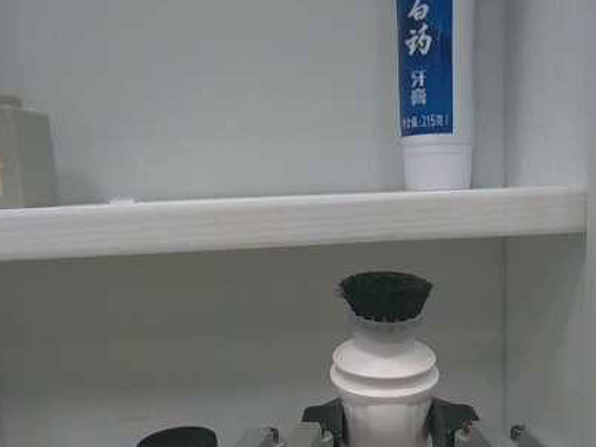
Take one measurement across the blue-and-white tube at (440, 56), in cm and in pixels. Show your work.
True size ≈ 3.4 cm
Edge pixels: (399, 56), (471, 56)
Size in pixels = 471 - 399 = 72 px
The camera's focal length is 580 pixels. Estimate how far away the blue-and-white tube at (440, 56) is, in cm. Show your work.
Depth = focal length · true size / size in pixels = 580 · 3.4 / 72 = 27.4 cm
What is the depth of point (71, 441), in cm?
30.3
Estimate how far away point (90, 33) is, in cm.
27.1
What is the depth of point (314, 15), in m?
0.280
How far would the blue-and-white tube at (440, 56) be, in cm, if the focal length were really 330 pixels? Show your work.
Depth = focal length · true size / size in pixels = 330 · 3.4 / 72 = 15.6 cm
